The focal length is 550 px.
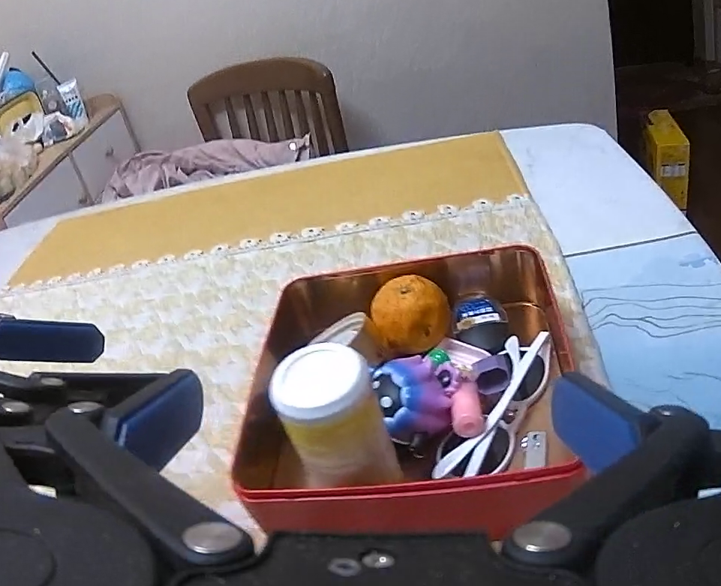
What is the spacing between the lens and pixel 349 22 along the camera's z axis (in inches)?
48.18

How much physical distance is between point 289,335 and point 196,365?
0.109 meters

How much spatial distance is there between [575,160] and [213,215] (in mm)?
433

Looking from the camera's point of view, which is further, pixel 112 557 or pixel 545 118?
pixel 545 118

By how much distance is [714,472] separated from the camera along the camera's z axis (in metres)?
0.079

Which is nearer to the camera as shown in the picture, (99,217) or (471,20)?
(99,217)

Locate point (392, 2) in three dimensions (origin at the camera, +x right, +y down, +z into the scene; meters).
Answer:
(0.071, -0.680, 1.190)

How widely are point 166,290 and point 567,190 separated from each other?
0.423 meters

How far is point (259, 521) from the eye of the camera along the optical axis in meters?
0.279

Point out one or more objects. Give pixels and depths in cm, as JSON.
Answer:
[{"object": "red tin", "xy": [413, 501], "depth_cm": 25.2}, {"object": "orange", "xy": [408, 313], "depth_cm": 36.1}, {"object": "blue label", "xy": [477, 313], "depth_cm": 38.5}]

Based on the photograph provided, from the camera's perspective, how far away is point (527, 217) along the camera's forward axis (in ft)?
1.661

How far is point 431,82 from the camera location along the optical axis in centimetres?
130.5

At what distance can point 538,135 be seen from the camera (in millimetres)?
644

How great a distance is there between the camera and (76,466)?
73mm

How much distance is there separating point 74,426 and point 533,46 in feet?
4.569

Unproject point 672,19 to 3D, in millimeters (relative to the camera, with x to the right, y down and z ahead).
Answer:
(1709, -1469, 2444)

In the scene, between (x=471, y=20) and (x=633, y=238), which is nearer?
(x=633, y=238)

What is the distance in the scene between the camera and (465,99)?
4.360 feet
